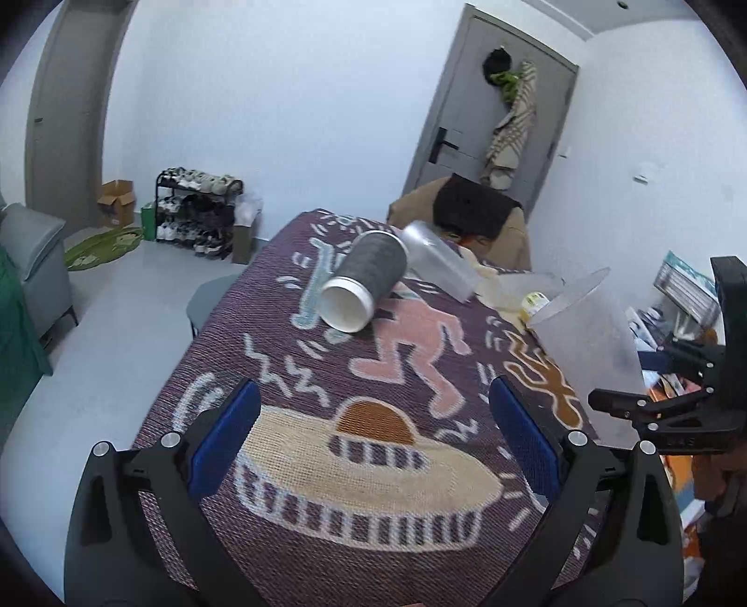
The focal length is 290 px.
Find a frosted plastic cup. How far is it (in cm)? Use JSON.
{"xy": [434, 262], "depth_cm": 47.9}
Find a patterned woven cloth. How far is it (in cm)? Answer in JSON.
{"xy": [374, 483], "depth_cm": 18.2}
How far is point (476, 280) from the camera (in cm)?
45.1
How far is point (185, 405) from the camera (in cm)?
16.7
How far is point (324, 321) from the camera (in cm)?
32.9
